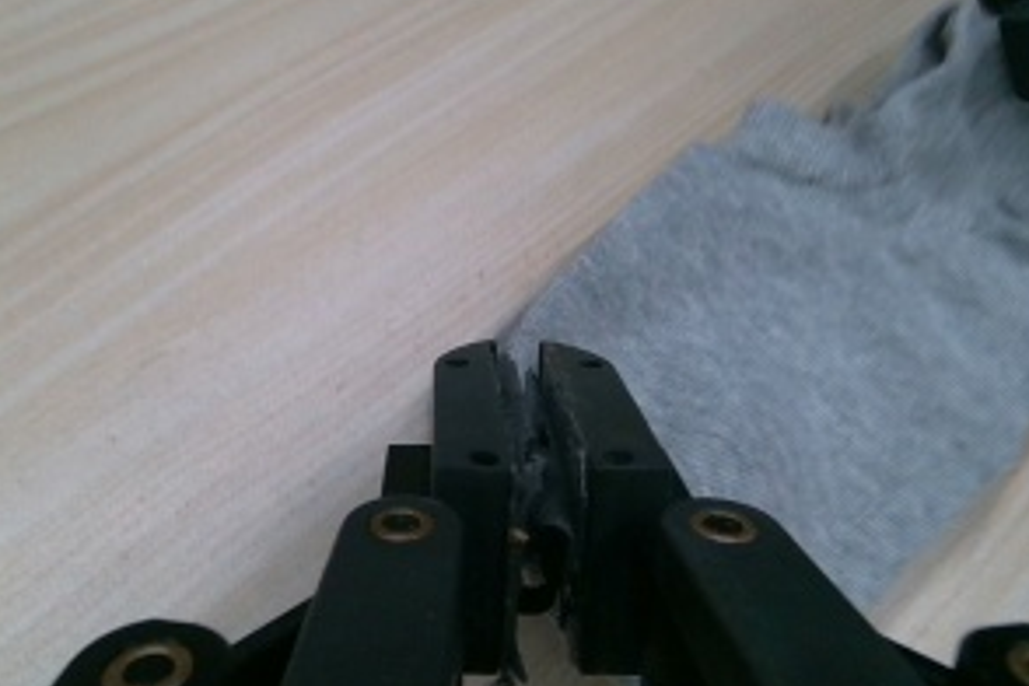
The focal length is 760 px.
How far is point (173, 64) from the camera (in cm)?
18.3
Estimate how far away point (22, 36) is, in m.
0.184
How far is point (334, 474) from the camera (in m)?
0.135
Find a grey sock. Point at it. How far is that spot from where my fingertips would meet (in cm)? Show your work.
Where the fingertips would meet: at (516, 421), depth ≈ 11.4 cm
Grey sock: at (852, 292), depth ≈ 14.1 cm
Forward = object depth - fingertip depth = 14.1 - 11.4 = 2.7 cm
Right of the fingertips ≈ 6.5 cm
Down from the fingertips ≈ -2.2 cm
Distance = √(forward² + right² + down²) = √(2.7² + 6.5² + (-2.2)²) = 7.4 cm
